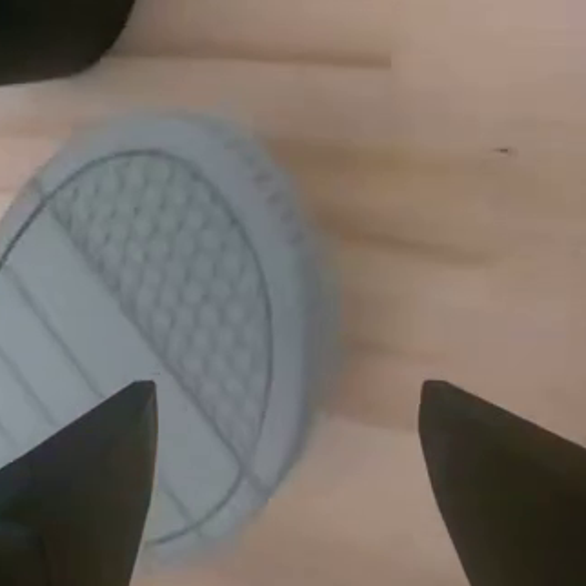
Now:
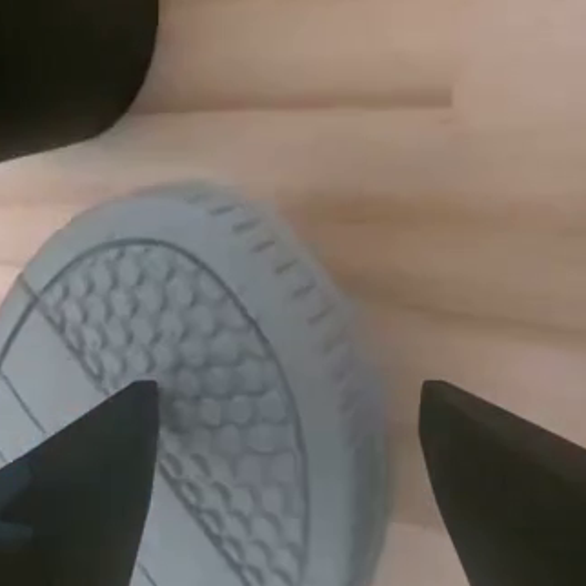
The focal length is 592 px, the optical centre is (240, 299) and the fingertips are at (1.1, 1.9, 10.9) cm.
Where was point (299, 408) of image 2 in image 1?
[268, 288]
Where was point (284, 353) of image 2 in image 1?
[259, 243]
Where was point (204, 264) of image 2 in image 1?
[199, 172]
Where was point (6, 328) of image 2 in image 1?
[15, 225]
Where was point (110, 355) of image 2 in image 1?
[111, 249]
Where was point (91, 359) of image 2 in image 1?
[94, 252]
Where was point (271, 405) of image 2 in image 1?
[246, 285]
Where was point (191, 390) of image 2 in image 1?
[180, 274]
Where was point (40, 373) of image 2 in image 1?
[45, 265]
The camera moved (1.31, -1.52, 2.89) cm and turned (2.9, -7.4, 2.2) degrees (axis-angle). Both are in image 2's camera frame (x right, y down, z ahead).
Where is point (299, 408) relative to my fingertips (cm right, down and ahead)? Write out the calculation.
In image 1: (268, 288)
Lens distortion: small
With the camera's turn undone = (268, 288) rotated by (-2.9, 7.4, -2.2) degrees = (346, 315)
Parallax in y = 315 - 408 = -93 px
Pixels from centre = 315 - 299 = 16 px
Depth = (focal length × move down - pixels from centre × move ahead) / parallax = (592 × (-1.52) - 16 × 2.89) / (-93) = (-899.84 - 46.24) / (-93) = -946.08 / (-93) = 10.2 cm
Right of the camera = (x - centre x) × depth / focal length = (299 - 240) × 10.2 / 592 = 1.0 cm
Down from the camera = (y - centre y) × depth / focal length = (408 - 299) × 10.2 / 592 = 1.9 cm
From the fingertips = (right, down, depth) - fingertips = (1.0, 1.9, 10.2) - (1.1, 1.9, 10.9) = (-0.1, 0.0, -0.7) cm
Between the fingers? yes
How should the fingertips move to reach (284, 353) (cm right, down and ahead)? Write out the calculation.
In image 1: (259, 243)
Lens distortion: small
With the camera's turn undone = (259, 243) rotated by (-2.9, 7.4, -2.2) degrees = (334, 270)
Parallax in y = 270 - 353 = -83 px
Pixels from centre = 270 - 299 = -29 px
Depth = (focal length × move down - pixels from centre × move ahead) / parallax = (592 × (-1.52) - (-29) × 2.89) / (-83) = (-899.84 - (-83.81)) / (-83) = -816.03 / (-83) = 9.8 cm
Right of the camera = (x - centre x) × depth / focal length = (284 - 240) × 9.8 / 592 = 0.7 cm
Down from the camera = (y - centre y) × depth / focal length = (353 - 299) × 9.8 / 592 = 0.9 cm
From the fingertips = (right, down, depth) - fingertips = (0.7, 0.9, 9.8) - (1.1, 1.9, 10.9) = (-0.4, -1.0, -1.1) cm
Between the fingers? maybe
